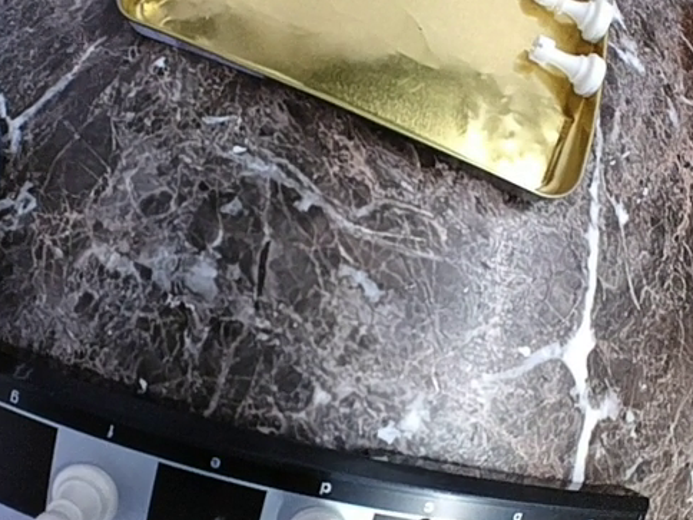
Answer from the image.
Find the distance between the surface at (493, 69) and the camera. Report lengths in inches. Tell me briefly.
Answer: Looks like 6.7 in.
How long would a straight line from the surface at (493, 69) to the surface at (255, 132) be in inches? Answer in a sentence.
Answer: My estimate is 3.6 in.
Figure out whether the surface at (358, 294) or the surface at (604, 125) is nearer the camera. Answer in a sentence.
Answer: That would be the surface at (358, 294).
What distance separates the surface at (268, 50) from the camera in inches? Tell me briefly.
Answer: 6.2 in or so.
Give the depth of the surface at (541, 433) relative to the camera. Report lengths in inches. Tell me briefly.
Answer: Estimated at 6.2 in.
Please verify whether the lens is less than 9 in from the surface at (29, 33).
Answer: Yes
